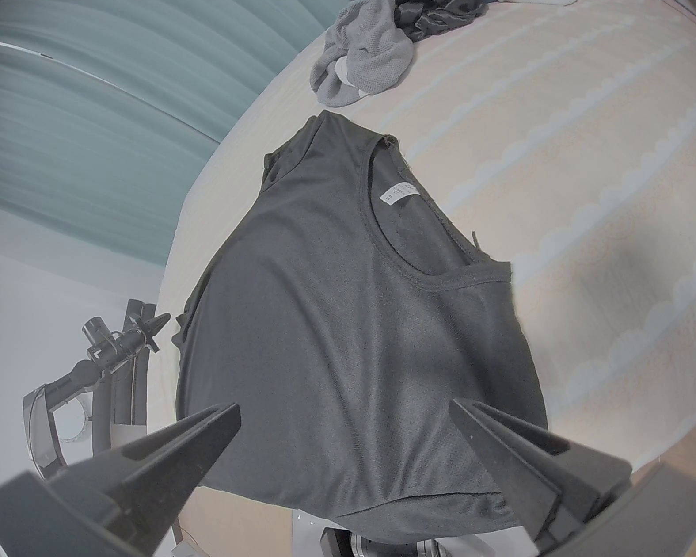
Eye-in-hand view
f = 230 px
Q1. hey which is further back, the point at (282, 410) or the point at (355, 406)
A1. The point at (282, 410)

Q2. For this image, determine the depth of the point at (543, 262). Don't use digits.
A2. Five inches

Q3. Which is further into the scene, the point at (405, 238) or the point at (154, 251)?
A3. The point at (154, 251)

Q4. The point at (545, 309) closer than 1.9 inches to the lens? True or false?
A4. False

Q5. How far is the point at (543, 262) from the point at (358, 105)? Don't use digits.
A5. Thirteen inches

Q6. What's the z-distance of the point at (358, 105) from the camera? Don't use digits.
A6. Twelve inches

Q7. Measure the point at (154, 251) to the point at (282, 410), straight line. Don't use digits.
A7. One hundred five inches

